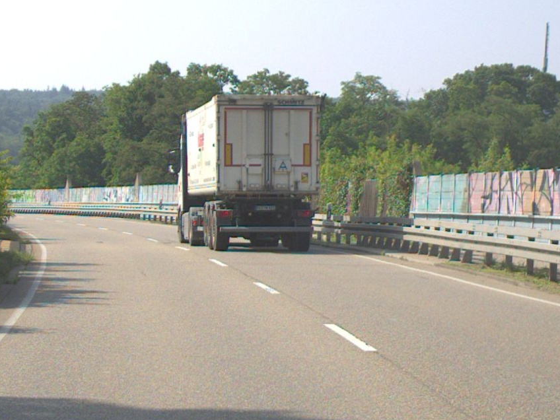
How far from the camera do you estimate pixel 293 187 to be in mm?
54545

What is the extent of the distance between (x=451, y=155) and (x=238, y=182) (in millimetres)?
18170

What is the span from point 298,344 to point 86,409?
23.6 feet

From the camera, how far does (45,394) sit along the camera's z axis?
1715cm

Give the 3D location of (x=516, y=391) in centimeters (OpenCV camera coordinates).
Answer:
(184, 141, 1771)

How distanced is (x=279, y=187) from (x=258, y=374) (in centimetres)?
3544

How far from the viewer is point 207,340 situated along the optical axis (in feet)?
76.9

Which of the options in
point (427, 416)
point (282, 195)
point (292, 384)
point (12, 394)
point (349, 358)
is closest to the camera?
point (427, 416)

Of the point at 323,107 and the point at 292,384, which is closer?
the point at 292,384

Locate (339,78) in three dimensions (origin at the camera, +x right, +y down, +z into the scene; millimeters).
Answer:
(1419, -3136, 54635)

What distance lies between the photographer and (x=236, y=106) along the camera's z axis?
54.3 m

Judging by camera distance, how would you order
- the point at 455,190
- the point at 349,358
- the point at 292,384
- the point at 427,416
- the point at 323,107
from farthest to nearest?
the point at 455,190 > the point at 323,107 > the point at 349,358 > the point at 292,384 > the point at 427,416

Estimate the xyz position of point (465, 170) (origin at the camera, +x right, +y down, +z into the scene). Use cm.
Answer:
(594, -127, 7257)

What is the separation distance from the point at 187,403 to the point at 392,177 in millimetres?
62905

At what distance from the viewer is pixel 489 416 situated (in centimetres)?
1577

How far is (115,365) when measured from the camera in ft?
64.9

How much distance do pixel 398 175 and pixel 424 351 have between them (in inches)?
2259

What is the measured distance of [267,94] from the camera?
178 ft

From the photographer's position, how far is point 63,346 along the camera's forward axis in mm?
22356

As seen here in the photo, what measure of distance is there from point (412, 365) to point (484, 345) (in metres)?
3.20

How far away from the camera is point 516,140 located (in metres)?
74.0

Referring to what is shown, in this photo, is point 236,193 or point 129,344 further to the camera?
point 236,193
